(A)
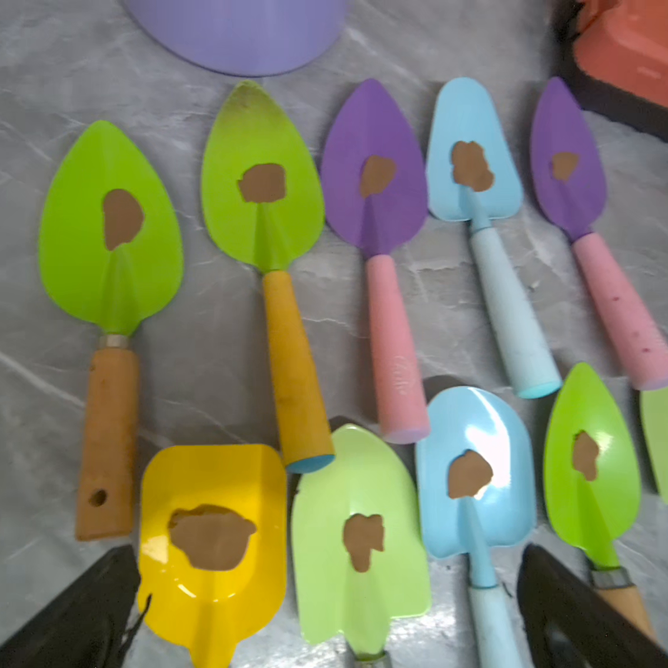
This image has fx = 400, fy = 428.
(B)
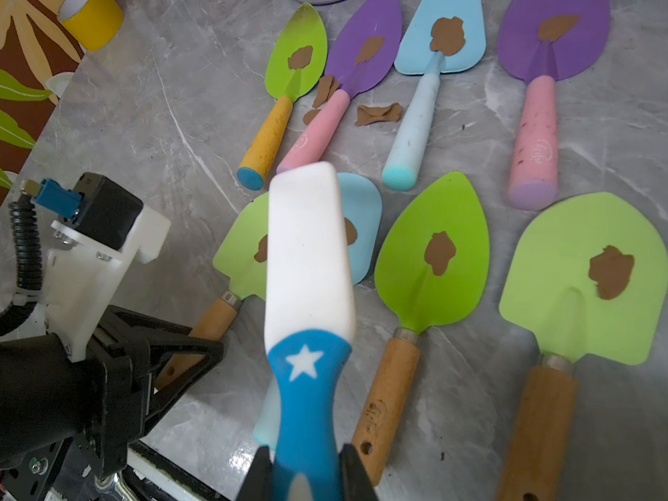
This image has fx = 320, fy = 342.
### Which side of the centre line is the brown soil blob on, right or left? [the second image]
right

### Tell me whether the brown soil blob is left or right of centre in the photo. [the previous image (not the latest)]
left

